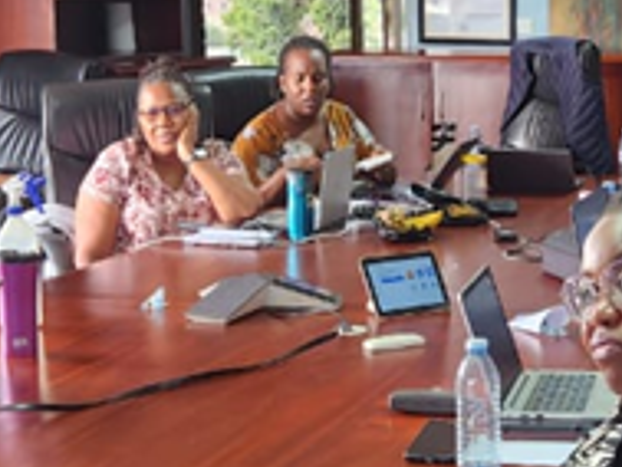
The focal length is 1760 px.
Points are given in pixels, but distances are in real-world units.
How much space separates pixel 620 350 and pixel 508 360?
1.10 metres

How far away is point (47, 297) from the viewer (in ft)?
12.6

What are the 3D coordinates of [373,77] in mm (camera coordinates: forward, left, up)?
(7697, -279, 683)

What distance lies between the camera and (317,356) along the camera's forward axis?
3.17m

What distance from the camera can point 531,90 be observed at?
7.44 m

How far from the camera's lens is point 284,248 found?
447 centimetres

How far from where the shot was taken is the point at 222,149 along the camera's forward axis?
5.01m

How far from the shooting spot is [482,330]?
2.85 meters

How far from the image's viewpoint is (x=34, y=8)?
819 cm

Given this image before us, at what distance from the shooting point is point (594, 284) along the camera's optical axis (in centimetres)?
184

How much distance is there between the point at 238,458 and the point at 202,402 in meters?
0.34

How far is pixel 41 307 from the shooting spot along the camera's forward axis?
369cm

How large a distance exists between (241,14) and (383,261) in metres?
6.88

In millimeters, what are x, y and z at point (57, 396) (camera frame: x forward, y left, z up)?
(2899, 405, -264)

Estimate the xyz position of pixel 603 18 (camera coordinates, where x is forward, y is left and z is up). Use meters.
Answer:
(9.61, -1.62, 1.19)
